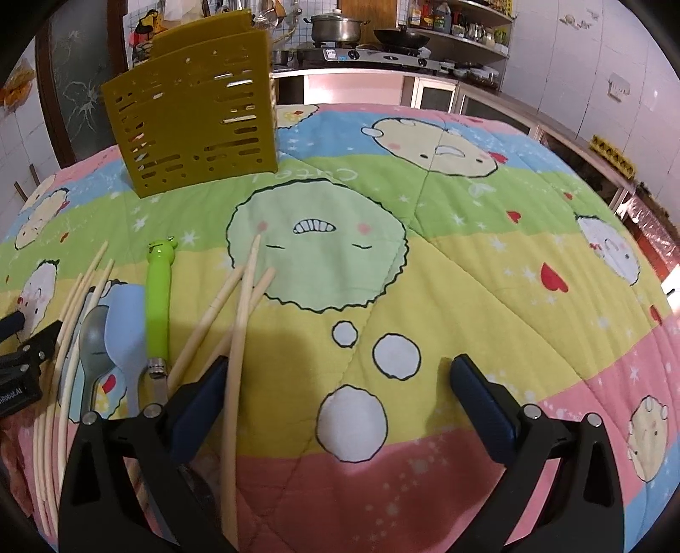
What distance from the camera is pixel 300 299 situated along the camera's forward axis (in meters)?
0.13

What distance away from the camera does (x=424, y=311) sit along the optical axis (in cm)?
12.9

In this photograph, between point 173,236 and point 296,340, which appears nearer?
point 296,340

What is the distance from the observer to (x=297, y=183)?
0.633 feet

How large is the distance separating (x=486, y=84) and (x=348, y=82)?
1.03 metres

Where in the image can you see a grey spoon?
[95,340]

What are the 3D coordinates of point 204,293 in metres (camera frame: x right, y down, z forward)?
(-0.075, 0.008, 0.130)

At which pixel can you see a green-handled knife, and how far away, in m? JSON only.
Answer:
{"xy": [157, 289], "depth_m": 0.119}

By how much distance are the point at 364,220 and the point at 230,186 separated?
0.12 m

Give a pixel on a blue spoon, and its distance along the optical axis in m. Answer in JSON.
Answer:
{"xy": [126, 323], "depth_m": 0.113}

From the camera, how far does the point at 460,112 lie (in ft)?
3.85

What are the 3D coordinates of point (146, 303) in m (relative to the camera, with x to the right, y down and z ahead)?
(-0.108, 0.013, 0.116)

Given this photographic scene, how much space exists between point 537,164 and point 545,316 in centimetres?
25.8

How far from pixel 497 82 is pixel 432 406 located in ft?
6.83

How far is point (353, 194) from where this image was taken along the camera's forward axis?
0.19 m

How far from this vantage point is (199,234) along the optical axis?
0.16m

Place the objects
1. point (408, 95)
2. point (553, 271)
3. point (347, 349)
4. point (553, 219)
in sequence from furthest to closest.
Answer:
point (408, 95), point (553, 219), point (553, 271), point (347, 349)

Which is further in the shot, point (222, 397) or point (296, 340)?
point (296, 340)

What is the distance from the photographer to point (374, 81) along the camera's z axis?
98.4 cm

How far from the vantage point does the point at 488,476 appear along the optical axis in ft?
0.25

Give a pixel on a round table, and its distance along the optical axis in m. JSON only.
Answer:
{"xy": [467, 255], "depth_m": 0.152}
